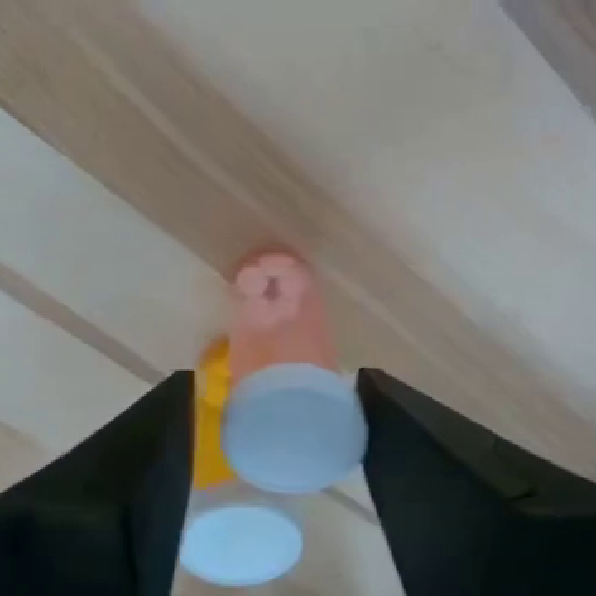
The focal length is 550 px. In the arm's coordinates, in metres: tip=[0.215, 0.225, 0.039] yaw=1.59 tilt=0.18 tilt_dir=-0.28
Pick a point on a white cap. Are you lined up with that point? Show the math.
White cap: at (295, 424)
Spot straight below the gripper: (278, 393)
Gap right in the picture ≈ 0.003 m
Gap up in the picture ≈ 0.003 m
Picture right, in the arm's axes = (cos(yaw), sin(yaw)) = (cos(1.59), sin(1.59)) = (-0.019, 1.000)
Picture up, in the arm's axes = (-sin(yaw), cos(yaw)) = (-1.000, -0.019)
Move = gap right × picture right + gap up × picture up = 0.003 × (-0.019, 1.000) + 0.003 × (-1.000, -0.019) = (-0.003, 0.003) m
Goal = tip + move = (0.215, 0.225) + (-0.003, 0.003) = (0.212, 0.228) m
Distance to move = √((-0.003)² + 0.003²) = 0.004 m
Lined up (within 0.02 m)? 0.004 < 0.02, so yes
